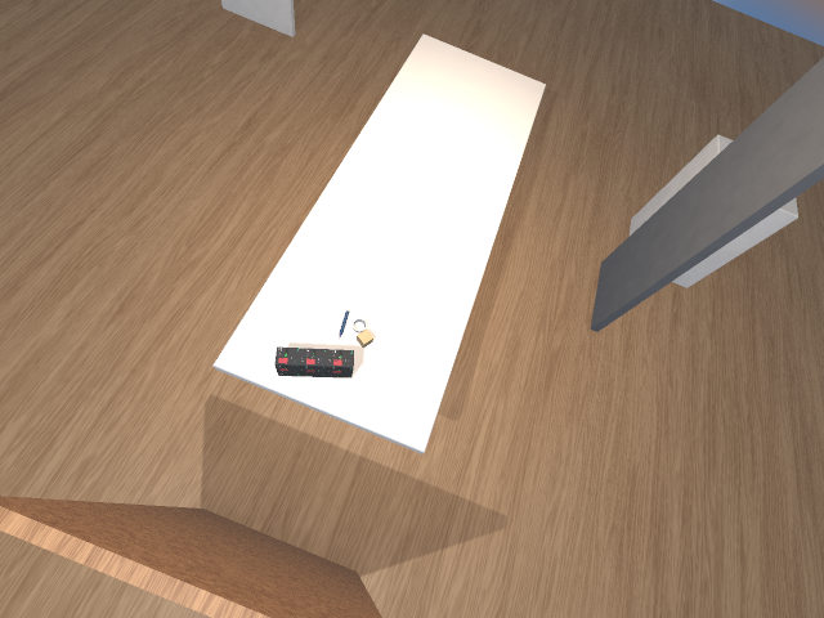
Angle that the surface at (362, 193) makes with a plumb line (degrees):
90 deg
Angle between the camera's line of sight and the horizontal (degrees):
62 deg
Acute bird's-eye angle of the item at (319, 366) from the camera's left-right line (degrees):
1 deg
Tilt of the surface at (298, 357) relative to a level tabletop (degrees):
0 deg
